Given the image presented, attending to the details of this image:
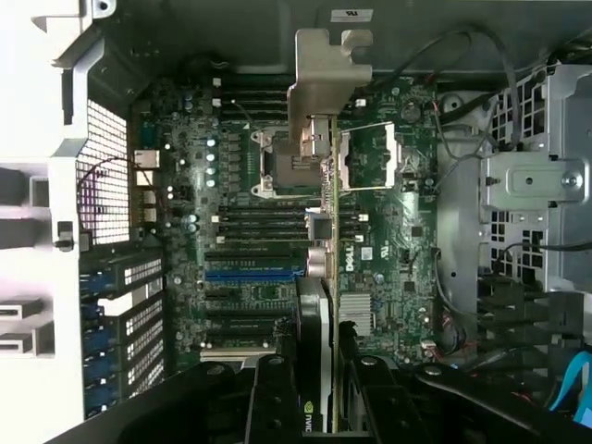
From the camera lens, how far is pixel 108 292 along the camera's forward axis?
10.63 inches

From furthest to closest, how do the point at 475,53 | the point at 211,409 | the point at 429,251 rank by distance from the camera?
the point at 429,251 > the point at 475,53 > the point at 211,409

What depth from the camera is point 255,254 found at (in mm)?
379

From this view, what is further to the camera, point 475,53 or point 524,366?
point 475,53

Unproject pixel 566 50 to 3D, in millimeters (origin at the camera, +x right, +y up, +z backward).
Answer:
(237, 154, -314)

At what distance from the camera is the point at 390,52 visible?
1.086 ft

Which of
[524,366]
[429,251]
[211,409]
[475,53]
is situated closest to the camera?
[211,409]

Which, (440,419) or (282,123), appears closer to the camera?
(440,419)

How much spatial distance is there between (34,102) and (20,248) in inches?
6.26

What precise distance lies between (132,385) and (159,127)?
24.6 centimetres

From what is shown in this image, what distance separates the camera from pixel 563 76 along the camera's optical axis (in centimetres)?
30.1

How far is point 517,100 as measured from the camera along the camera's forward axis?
11.73 inches

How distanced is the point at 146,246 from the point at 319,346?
0.919 ft

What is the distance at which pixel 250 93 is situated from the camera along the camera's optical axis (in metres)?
0.374

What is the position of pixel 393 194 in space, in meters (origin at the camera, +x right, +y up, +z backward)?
(0.103, 0.033, -0.382)

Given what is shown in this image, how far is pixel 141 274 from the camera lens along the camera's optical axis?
0.315 meters

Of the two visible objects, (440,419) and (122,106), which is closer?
(440,419)

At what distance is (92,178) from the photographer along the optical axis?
27.6cm

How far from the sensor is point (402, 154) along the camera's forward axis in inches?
15.01

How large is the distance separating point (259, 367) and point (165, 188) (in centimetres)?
30.8

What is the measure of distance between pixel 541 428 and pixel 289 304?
31.6 cm

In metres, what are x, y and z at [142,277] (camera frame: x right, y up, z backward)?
(-0.134, -0.045, -0.320)

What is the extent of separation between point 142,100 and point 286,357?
0.323m
